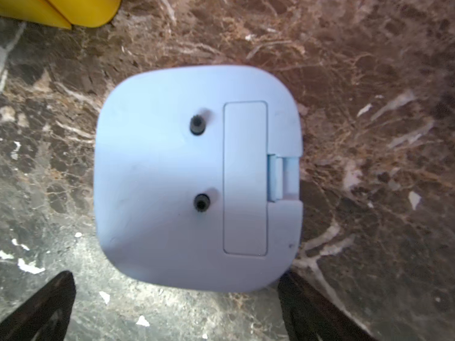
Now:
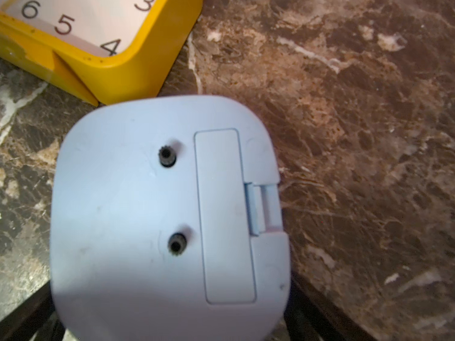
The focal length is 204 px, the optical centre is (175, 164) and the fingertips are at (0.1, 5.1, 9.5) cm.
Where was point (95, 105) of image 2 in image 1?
[69, 28]
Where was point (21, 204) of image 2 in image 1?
[32, 130]
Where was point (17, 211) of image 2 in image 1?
[30, 137]
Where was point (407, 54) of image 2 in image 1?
out of view
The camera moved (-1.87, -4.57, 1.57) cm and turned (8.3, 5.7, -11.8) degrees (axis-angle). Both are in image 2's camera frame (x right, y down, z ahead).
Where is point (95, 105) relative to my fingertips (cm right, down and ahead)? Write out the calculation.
Same point in image 1: (69, 28)
Lens distortion: small
Corrected for the turn = (69, 28) rotated by (-8.3, -5.7, 11.8) degrees = (80, 42)
Disparity in y = 42 - 105 = -63 px
Pixels from centre = 42 - 164 = -122 px
Depth = (focal length * move down - pixels from centre * move ahead) / disparity = (204 * (-4.57) - (-122) * 1.57) / (-63) = (-932.28 - (-191.54)) / (-63) = -740.74 / (-63) = 11.8 cm
Right of the camera ~ -4.6 cm
Down from the camera ~ -3.1 cm
From the fingertips = (right, down, depth) - fingertips = (-4.6, -3.1, 11.8) - (0.1, 5.1, 9.5) = (-4.7, -8.2, 2.3) cm
Between the fingers? no
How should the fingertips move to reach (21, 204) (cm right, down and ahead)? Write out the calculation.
Same point in image 1: (32, 130)
Lens distortion: small
Corrected for the turn = (32, 130) rotated by (-8.3, -5.7, 11.8) degrees = (11, 126)
Disparity in y = 126 - 204 = -78 px
Pixels from centre = 126 - 164 = -38 px
Depth = (focal length * move down - pixels from centre * move ahead) / disparity = (204 * (-4.57) - (-38) * 1.57) / (-78) = (-932.28 - (-59.66)) / (-78) = -872.62 / (-78) = 11.2 cm
Right of the camera = (x - centre x) * depth / focal length = (21 - 175) * 11.2 / 204 = -8.5 cm
Down from the camera = (y - centre y) * depth / focal length = (204 - 164) * 11.2 / 204 = 2.2 cm
From the fingertips = (right, down, depth) - fingertips = (-8.5, 2.2, 11.2) - (0.1, 5.1, 9.5) = (-8.6, -2.9, 1.7) cm
Between the fingers? no
